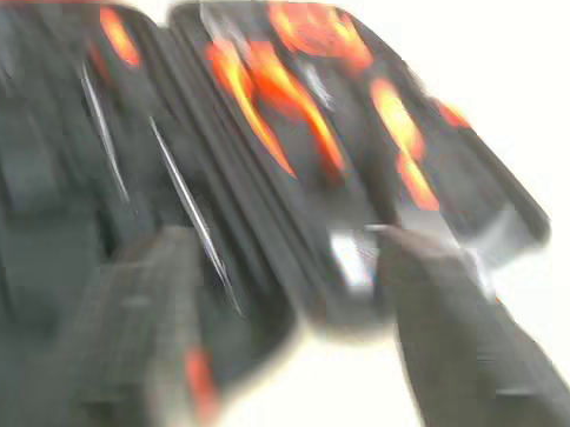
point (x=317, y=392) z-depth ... 0.19m
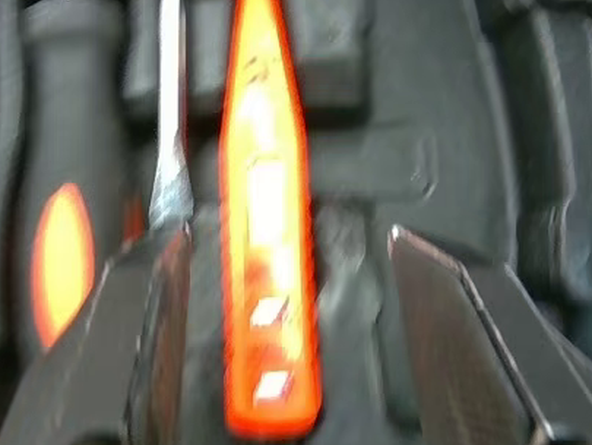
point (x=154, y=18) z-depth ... 0.15m
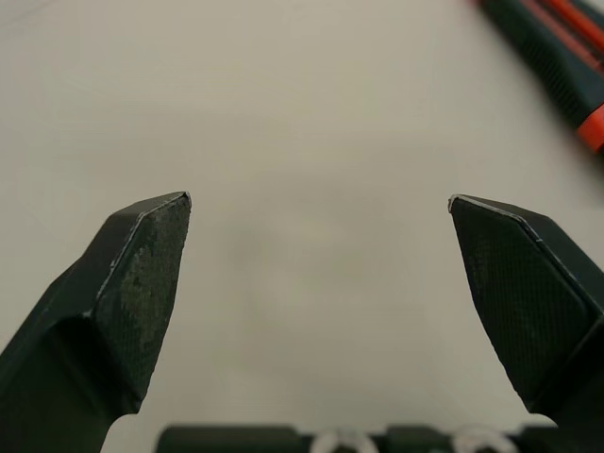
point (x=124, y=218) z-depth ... 0.07m
